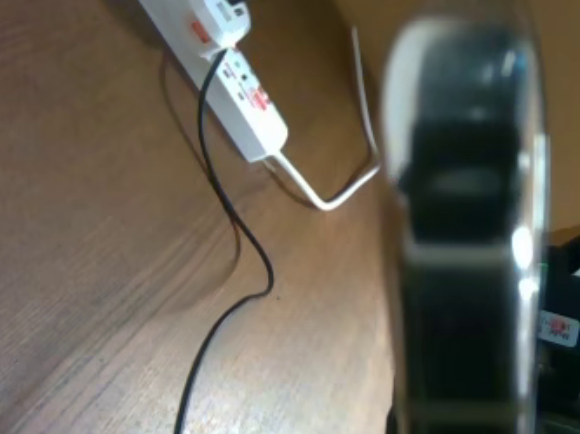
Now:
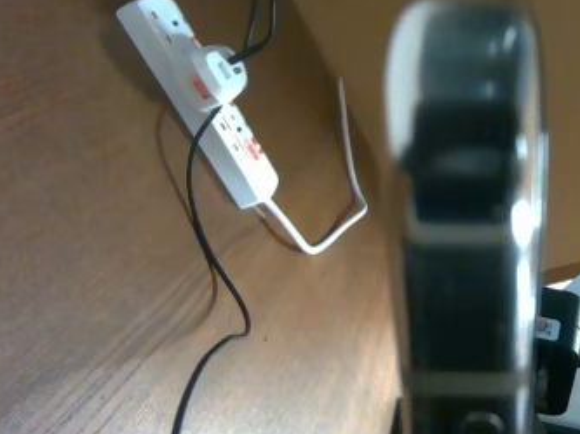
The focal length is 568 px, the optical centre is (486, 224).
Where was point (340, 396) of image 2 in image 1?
[358, 356]
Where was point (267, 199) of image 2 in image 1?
[276, 152]
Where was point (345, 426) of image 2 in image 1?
[364, 386]
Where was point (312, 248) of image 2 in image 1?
[326, 204]
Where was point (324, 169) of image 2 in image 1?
[338, 122]
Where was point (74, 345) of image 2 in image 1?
[69, 305]
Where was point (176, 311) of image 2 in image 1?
[181, 269]
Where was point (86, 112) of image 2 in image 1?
[74, 56]
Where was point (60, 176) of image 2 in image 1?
[47, 125]
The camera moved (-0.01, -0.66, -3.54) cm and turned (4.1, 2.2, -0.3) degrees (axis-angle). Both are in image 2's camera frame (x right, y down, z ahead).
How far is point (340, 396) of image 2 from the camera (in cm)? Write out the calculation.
In image 1: (358, 356)
Lens distortion: small
Without the rotation = (358, 356) rotated by (-4.1, -2.2, 0.3) degrees = (331, 400)
Parallax in x = 331 - 340 = -9 px, too small to triangulate
Depth: about 62.7 cm
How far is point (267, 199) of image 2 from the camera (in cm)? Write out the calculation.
In image 1: (276, 152)
Lens distortion: small
Without the rotation = (276, 152) rotated by (-4.1, -2.2, 0.3) degrees = (253, 191)
Parallax in x = 253 - 267 = -14 px
Pixels from centre = 253 - 486 = -233 px
Depth = (focal length * move right - pixels from centre * move ahead) / parallax = (568 * (-0.01) - (-233) * (-3.54)) / (-14) = (-5.68 - 824.82) / (-14) = -830.5 / (-14) = 59.3 cm
